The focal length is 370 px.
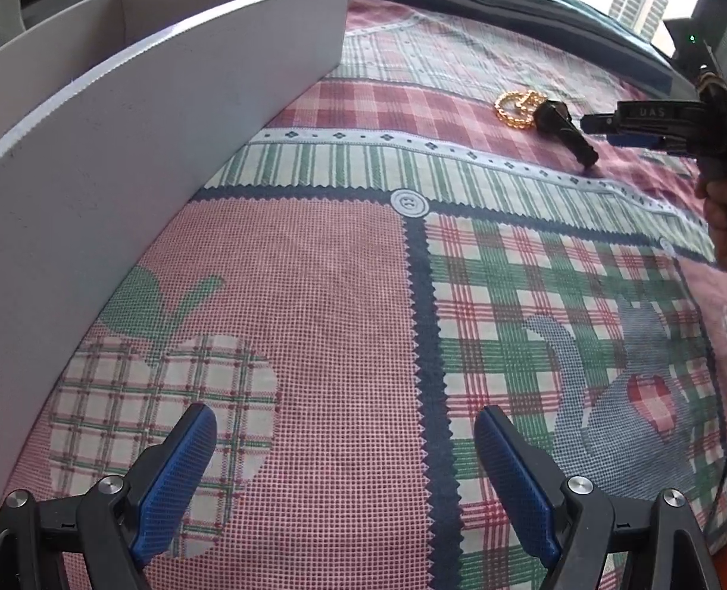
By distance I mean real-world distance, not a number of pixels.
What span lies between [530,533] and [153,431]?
0.448 feet

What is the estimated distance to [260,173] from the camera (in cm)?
21.0

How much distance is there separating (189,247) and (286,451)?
0.113 metres

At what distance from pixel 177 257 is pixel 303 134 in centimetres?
12.8

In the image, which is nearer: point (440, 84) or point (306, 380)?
point (306, 380)

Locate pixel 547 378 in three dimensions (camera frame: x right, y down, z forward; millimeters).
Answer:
(93, 41, 166)

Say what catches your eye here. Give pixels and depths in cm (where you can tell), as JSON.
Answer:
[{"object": "patchwork bedspread", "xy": [346, 303], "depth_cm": 17.2}, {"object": "necklace", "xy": [516, 108]}, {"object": "watch", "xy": [567, 132], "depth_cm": 26.7}, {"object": "white box", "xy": [49, 184], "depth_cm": 9.3}]

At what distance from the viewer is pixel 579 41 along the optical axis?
1.640 feet

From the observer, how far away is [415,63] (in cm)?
34.6

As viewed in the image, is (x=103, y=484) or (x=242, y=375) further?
(x=242, y=375)

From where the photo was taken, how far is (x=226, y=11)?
0.462 feet

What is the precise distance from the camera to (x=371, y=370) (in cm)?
15.7

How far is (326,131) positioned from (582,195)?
0.689 feet

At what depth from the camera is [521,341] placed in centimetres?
17.6

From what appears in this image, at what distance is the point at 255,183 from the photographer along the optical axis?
0.674 feet

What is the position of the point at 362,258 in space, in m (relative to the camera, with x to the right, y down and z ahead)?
(-0.001, -0.019, 0.188)

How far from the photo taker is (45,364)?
0.116 meters

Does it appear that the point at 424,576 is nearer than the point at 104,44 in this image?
Yes
